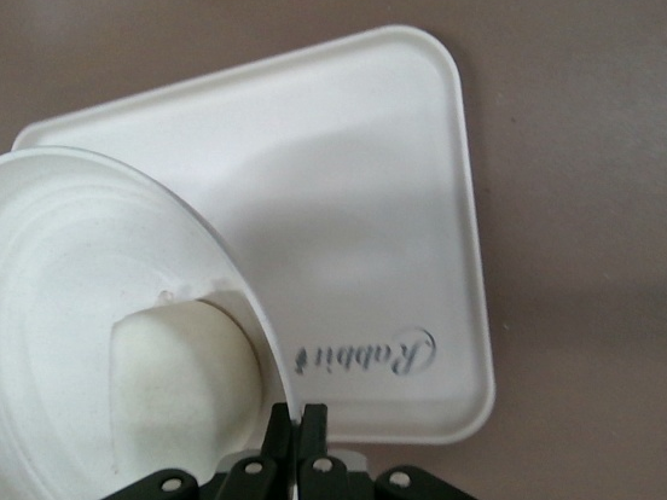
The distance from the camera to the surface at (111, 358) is 168 millimeters.
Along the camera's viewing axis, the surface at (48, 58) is 316 millimeters out.
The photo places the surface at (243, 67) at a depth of 269 millimeters.
